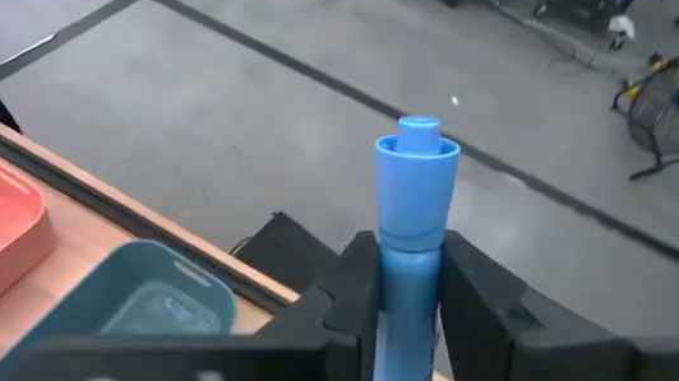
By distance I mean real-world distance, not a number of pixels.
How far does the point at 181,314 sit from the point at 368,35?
2.111m

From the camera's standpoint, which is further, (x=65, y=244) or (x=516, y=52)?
(x=516, y=52)

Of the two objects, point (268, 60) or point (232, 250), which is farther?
point (268, 60)

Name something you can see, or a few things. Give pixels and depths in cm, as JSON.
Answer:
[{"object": "blue marker", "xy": [414, 185], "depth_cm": 9.0}]

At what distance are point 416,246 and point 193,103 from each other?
1.874 meters

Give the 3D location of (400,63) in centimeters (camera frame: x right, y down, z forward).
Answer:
(32.9, -68.7, 220.6)

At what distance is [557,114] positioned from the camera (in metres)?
2.165

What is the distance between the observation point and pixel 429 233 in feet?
0.309

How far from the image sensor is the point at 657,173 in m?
2.002

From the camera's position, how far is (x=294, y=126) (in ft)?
6.044

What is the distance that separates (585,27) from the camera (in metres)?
2.749

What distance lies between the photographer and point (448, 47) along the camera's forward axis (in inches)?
93.04

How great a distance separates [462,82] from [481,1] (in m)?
0.907

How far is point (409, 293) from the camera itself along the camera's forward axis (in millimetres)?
97

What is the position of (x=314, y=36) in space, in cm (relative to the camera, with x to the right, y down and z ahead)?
(-13.0, -82.6, 221.6)

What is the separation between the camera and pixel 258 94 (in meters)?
1.911

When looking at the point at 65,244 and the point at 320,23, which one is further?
the point at 320,23

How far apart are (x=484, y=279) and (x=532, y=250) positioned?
1.736 meters
